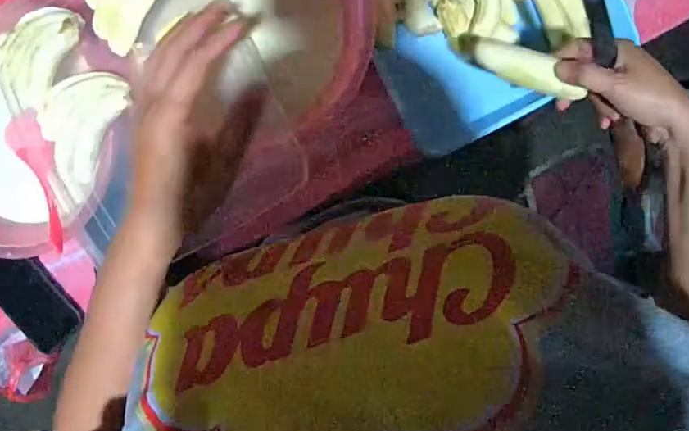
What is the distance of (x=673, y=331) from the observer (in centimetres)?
18.4

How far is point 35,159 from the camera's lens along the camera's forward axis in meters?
0.407

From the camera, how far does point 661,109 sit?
1.044ft

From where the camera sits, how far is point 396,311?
0.214 m

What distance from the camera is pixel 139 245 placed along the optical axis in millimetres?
282

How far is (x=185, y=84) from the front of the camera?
0.269 meters

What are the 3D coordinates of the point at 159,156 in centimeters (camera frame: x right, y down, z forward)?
(-10.4, -3.2, 27.0)

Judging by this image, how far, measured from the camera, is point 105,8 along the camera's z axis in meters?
0.356

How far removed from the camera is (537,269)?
8.37 inches

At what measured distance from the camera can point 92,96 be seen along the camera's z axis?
14.49 inches
